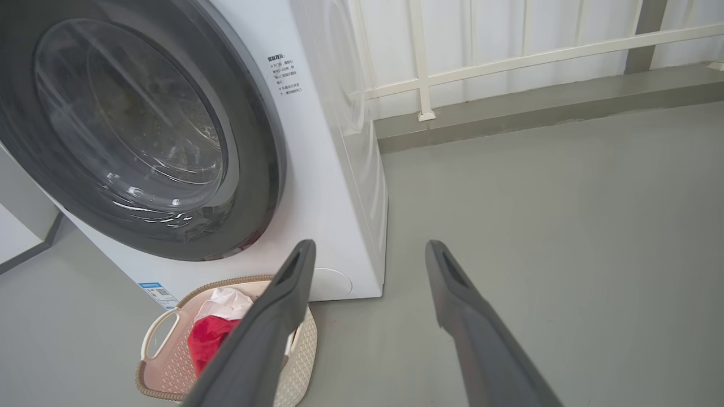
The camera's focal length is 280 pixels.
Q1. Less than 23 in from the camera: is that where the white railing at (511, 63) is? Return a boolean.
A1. false

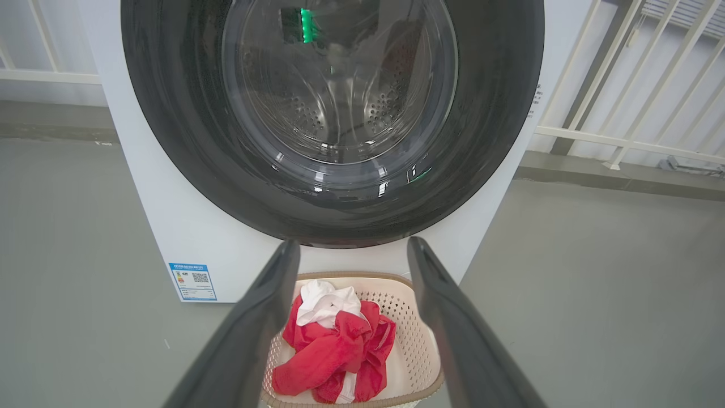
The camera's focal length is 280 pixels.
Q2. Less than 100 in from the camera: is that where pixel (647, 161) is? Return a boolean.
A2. true

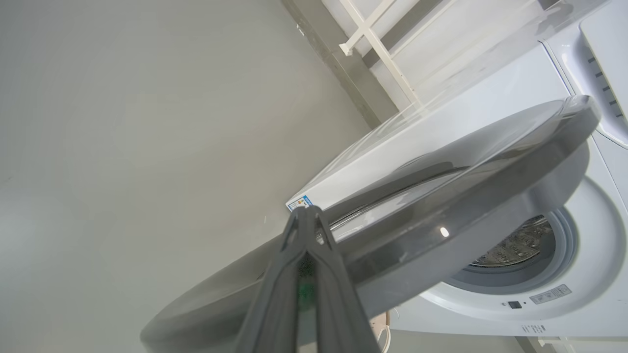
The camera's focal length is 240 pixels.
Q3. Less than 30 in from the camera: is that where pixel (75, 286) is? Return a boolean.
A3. true

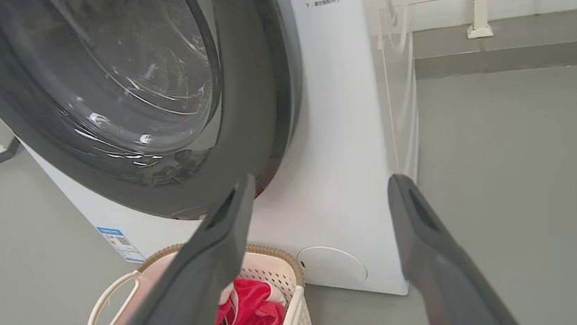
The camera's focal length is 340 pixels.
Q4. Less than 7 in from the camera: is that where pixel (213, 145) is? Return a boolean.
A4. false

